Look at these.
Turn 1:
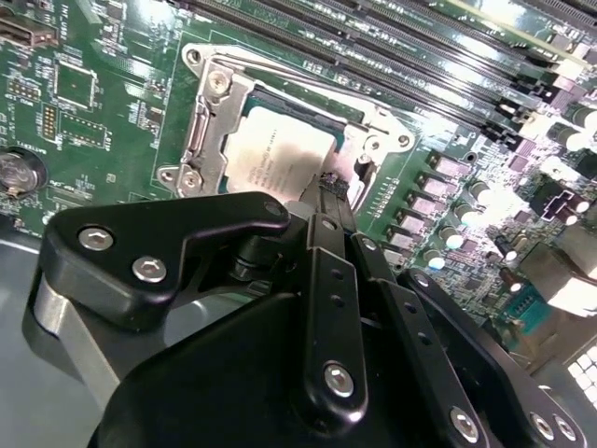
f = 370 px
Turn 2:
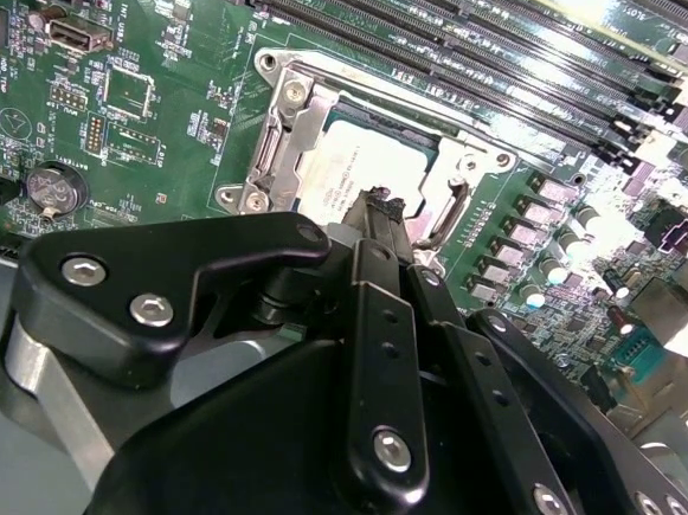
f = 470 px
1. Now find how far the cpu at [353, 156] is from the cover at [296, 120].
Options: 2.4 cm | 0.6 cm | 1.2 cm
2.4 cm
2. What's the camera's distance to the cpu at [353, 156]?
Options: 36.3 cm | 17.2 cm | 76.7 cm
17.2 cm
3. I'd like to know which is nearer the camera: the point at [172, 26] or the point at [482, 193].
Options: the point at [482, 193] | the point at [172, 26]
the point at [172, 26]
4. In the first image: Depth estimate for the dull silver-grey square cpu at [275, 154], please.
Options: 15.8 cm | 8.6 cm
15.8 cm
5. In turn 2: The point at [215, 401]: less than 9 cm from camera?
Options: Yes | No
Yes
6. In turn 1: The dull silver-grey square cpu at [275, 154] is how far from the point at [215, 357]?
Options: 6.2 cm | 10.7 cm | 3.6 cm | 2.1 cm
10.7 cm
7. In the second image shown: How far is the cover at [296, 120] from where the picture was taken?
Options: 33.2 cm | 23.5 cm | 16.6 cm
16.6 cm
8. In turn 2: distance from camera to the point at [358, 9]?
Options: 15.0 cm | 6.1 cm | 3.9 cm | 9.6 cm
15.0 cm
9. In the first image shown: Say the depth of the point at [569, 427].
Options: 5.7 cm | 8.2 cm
8.2 cm
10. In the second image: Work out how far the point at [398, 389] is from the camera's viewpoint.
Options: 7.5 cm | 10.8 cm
7.5 cm
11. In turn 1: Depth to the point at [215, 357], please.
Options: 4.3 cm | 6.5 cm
6.5 cm
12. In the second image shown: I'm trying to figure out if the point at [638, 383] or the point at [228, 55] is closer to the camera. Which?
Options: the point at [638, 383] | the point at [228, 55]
the point at [228, 55]
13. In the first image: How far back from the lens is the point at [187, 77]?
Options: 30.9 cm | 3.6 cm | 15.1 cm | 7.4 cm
15.1 cm
